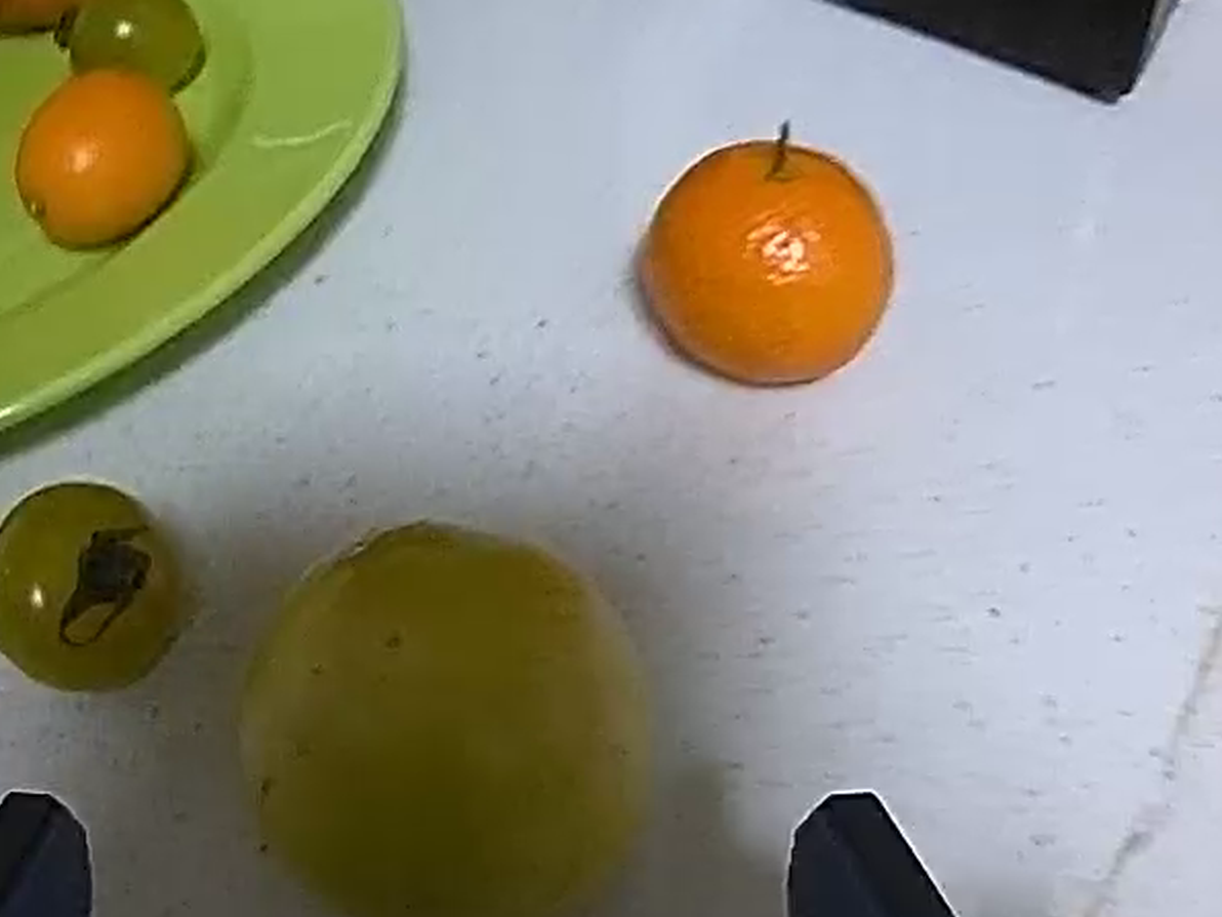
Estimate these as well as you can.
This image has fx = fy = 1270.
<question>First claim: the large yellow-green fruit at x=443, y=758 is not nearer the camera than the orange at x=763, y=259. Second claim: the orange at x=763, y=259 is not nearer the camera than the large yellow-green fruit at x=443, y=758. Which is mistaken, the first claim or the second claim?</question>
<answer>the first claim</answer>
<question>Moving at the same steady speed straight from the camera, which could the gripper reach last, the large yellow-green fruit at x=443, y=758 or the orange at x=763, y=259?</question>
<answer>the orange</answer>
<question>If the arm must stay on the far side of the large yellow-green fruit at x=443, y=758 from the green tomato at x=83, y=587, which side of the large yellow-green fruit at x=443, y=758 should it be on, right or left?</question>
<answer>right</answer>
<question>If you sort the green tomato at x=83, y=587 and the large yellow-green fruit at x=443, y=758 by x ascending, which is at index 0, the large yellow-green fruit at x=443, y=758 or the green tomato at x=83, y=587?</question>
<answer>the green tomato</answer>
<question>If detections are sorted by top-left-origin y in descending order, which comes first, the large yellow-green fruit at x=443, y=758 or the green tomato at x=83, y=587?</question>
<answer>the large yellow-green fruit</answer>
